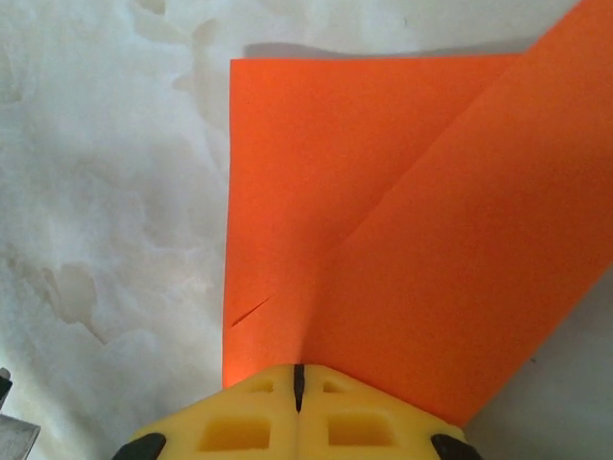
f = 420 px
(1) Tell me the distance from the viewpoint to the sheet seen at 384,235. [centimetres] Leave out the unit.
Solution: 7.6
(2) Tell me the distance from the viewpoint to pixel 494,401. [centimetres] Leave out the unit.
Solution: 7.3
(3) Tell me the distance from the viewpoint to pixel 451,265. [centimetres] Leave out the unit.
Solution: 7.0
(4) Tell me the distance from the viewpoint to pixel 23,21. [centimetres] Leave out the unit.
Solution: 14.1
